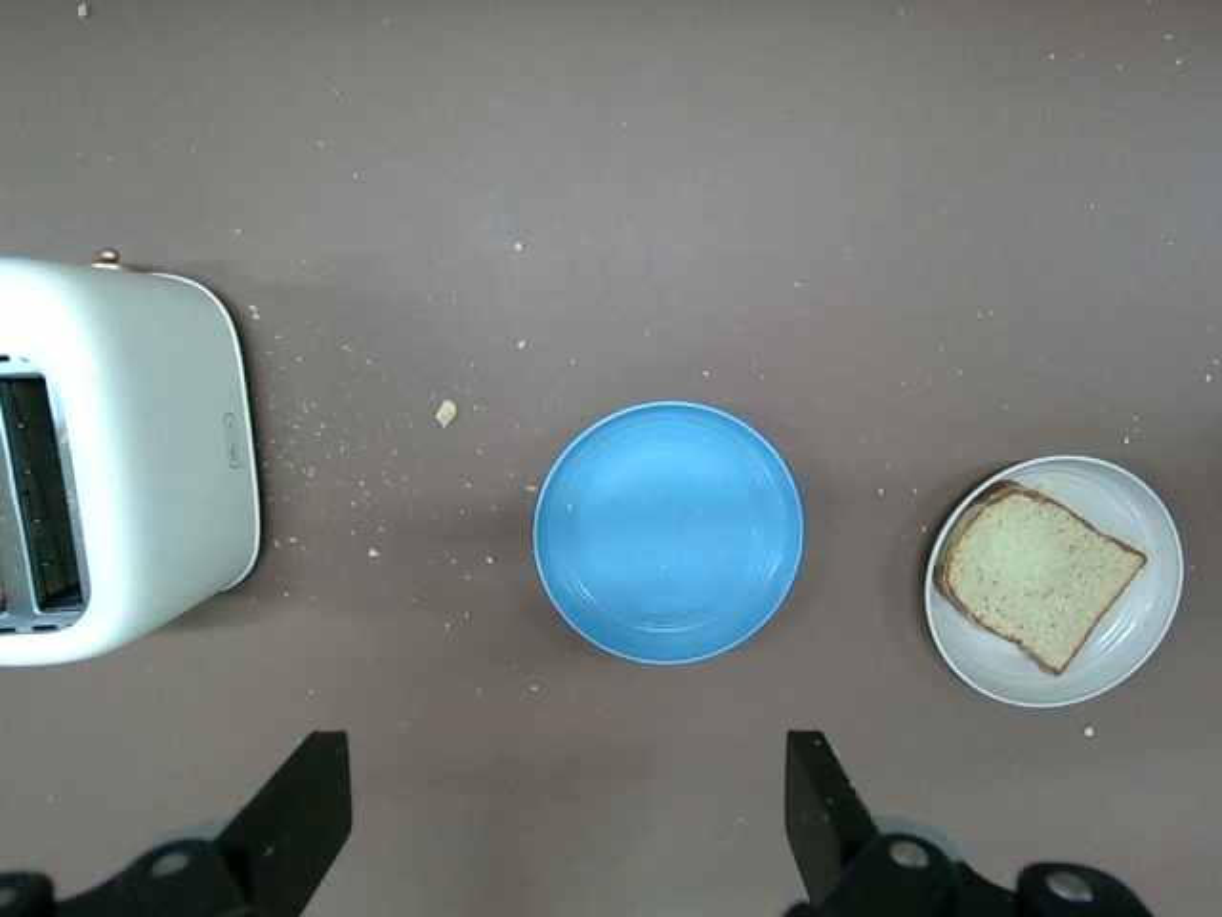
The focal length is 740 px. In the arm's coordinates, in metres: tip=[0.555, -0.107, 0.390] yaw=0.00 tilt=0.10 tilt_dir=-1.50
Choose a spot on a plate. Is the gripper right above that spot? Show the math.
Plate: pixel (669, 514)
Going straight down, the gripper lands at: (599, 455)
Offset right in the picture: about 0.051 m
Offset up in the picture: about -0.048 m
Picture right, in the arm's axes = (cos(yaw), sin(yaw)) = (cos(0.00), sin(0.00)) = (1.000, 0.000)
Picture up, in the arm's axes = (-sin(yaw), cos(yaw)) = (0.000, 1.000)
Move = offset right * picture right + offset up * picture up = 0.051 * (1.000, 0.000) + (-0.048) * (0.000, 1.000) = (0.051, -0.048) m
New position = tip + move = (0.555, -0.107) + (0.051, -0.048) = (0.606, -0.155) m
Distance to move = sqrt(0.051^2 + (-0.048)^2) = 0.070 m
Lined up (within 0.02 m)? 0.070 >= 0.02, so no
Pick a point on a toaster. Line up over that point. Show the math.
Toaster: pixel (128, 495)
Going straight down, the gripper lands at: (599, 455)
Offset right in the picture: about -0.253 m
Offset up in the picture: about 0.008 m (measured parallel to the ground, though from here the point appears below the landing spot)
Picture right, in the arm's axes = (cos(yaw), sin(yaw)) = (cos(0.00), sin(0.00)) = (1.000, 0.000)
Picture up, in the arm's axes = (-sin(yaw), cos(yaw)) = (0.000, 1.000)
Move = offset right * picture right + offset up * picture up = -0.253 * (1.000, 0.000) + 0.008 * (0.000, 1.000) = (-0.253, 0.008) m
New position = tip + move = (0.555, -0.107) + (-0.253, 0.008) = (0.302, -0.099) m
Distance to move = sqrt((-0.253)^2 + 0.008^2) = 0.253 m
Lined up before moving (within 0.02 m)? 0.253 >= 0.02, so no
